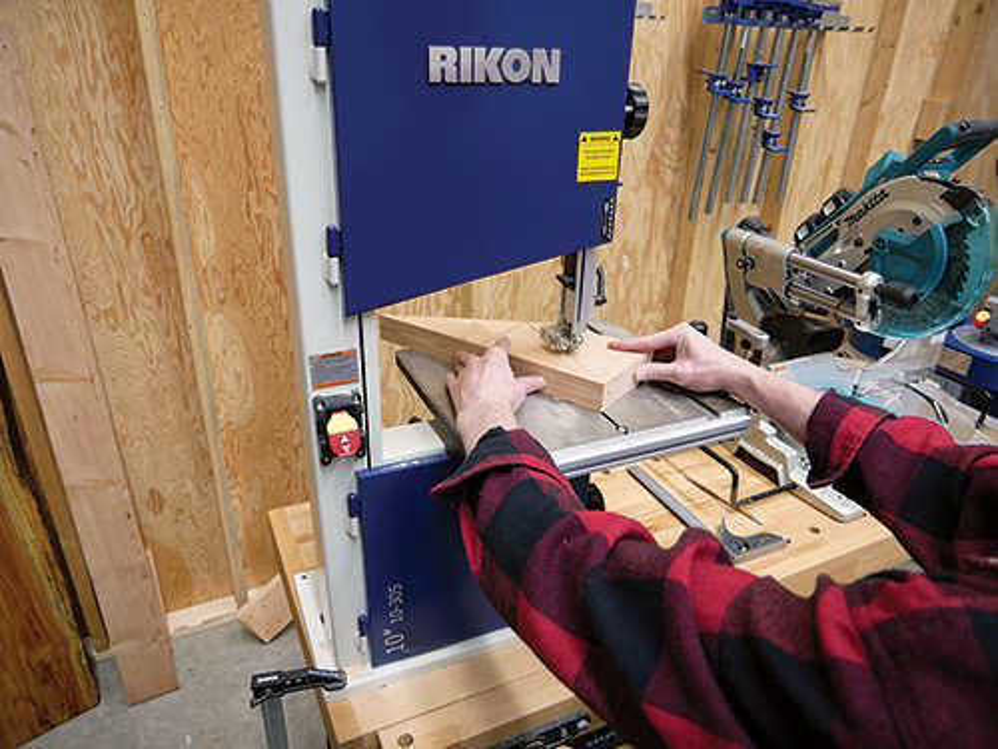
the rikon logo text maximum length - 11 cm
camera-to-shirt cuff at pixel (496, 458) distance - 73 cm
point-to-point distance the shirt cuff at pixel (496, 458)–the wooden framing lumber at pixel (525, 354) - 29 cm
